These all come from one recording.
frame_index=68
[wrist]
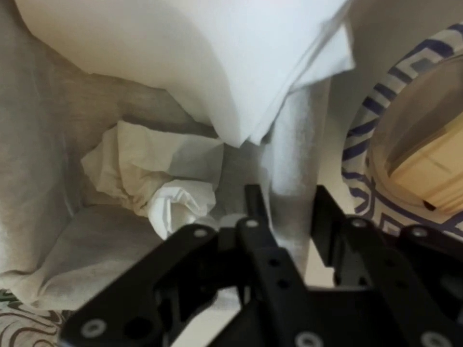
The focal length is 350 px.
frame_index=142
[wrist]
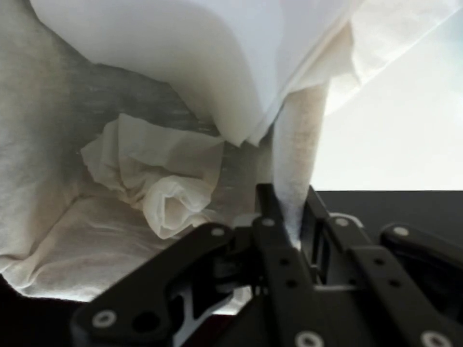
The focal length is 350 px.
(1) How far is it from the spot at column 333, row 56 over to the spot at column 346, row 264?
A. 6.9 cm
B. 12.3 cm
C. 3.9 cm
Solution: A
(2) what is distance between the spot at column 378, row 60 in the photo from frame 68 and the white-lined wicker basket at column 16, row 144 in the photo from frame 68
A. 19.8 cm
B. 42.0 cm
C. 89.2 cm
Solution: A
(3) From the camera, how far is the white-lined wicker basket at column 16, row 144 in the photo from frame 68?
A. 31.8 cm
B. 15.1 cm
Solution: B
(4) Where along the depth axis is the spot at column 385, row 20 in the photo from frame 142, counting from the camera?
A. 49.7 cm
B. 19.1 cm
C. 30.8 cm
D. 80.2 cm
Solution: C
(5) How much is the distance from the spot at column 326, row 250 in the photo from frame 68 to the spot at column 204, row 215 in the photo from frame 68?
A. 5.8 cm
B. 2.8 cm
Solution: A
